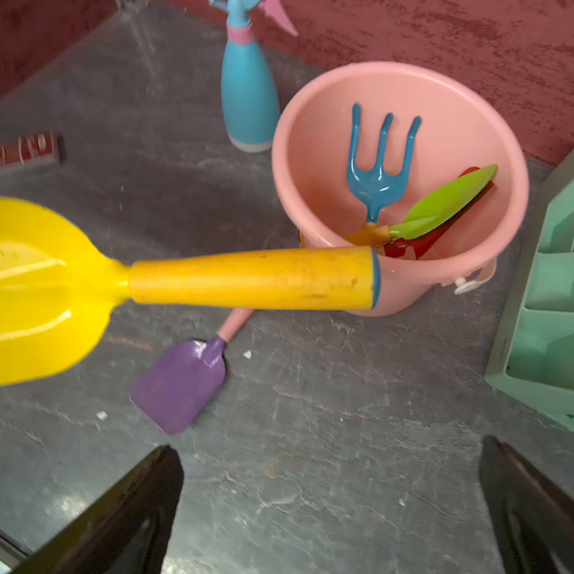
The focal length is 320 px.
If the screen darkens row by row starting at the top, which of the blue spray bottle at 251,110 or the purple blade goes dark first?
The blue spray bottle.
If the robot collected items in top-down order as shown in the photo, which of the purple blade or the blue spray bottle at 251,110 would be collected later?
The purple blade.
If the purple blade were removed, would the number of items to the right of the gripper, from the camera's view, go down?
No.
